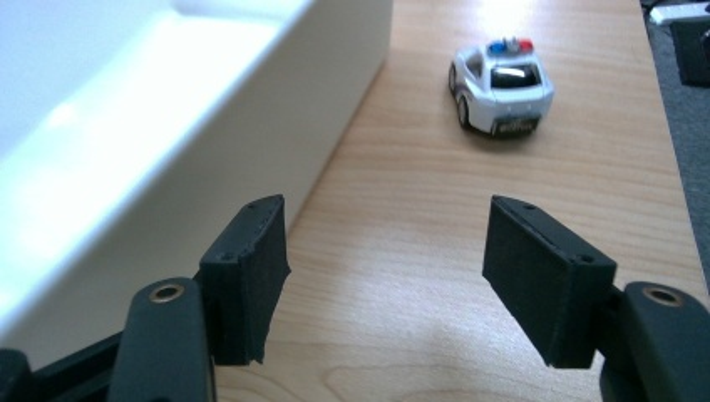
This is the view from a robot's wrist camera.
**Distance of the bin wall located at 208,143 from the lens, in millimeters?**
112 millimeters

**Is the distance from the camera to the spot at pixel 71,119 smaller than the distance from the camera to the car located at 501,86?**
No

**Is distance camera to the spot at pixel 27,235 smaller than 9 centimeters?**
No

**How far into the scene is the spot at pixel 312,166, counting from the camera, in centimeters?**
17.4 centimeters

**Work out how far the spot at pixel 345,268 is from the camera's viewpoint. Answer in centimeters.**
15.8 centimeters

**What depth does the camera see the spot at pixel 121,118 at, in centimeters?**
22.5 centimeters

